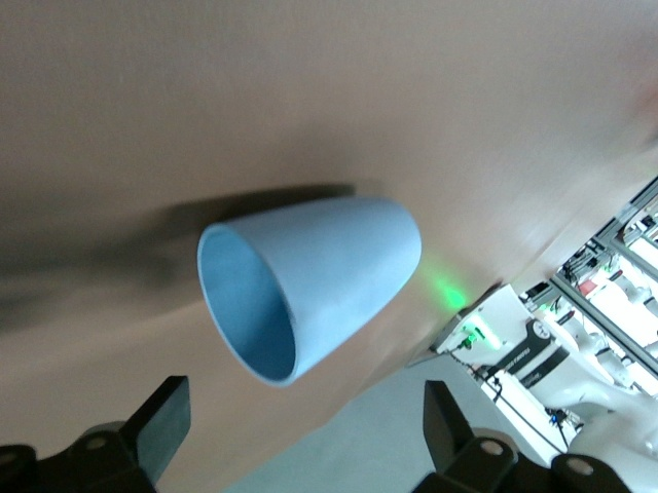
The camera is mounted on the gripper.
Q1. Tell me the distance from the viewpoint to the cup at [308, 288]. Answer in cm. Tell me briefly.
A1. The cup at [308, 288] sits about 16.0cm away.

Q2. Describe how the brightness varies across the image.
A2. The top right background is brightly lit and partly washed out, while the tabletop is dimmer with soft shadows.

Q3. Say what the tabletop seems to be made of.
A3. It has a smooth, tan surface that could be wood or laminate, but the exact material isn't clear.

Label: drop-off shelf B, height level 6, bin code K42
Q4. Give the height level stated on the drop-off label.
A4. Level 6

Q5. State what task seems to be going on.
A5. A gripper appears to be approaching an object on a table, perhaps to pick it up.

